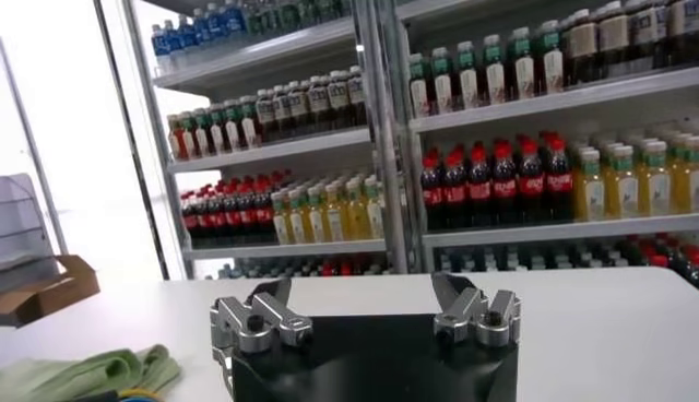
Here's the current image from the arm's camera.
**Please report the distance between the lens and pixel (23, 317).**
2.28 m

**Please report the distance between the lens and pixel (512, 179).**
1.03 m

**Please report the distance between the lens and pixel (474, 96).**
1.05 m

